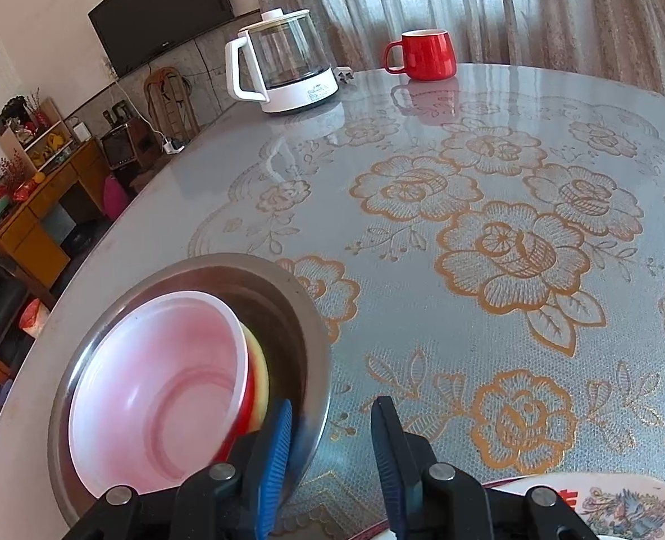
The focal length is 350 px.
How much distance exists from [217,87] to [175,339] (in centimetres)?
211.6

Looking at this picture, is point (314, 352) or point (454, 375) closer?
point (314, 352)

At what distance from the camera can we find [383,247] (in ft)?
0.802

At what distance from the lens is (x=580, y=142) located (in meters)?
0.296

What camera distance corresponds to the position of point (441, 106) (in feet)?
1.353

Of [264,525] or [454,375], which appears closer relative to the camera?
[264,525]

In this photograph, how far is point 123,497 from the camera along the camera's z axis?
56 mm

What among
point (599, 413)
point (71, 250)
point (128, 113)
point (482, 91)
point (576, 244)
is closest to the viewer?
point (599, 413)

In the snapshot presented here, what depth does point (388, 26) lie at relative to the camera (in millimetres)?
1330

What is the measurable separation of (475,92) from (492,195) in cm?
28.1

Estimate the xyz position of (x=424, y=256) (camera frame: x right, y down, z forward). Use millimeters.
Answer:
(62, -10, 229)

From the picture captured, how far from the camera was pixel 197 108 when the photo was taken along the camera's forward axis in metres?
1.940

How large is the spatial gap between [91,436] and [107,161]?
294.2cm

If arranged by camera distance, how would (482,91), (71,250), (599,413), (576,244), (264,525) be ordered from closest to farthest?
(264,525), (599,413), (576,244), (482,91), (71,250)

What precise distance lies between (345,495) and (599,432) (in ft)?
0.429

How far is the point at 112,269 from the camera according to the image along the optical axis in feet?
1.113

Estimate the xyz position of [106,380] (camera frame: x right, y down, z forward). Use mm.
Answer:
(-128, 58, 157)

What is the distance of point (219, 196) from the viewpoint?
373 millimetres

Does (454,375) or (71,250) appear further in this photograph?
(71,250)

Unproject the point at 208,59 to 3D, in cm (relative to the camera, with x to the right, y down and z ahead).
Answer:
(-72.5, -128.5, 169.1)

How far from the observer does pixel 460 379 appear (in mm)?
162

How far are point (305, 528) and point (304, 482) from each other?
0.024 m
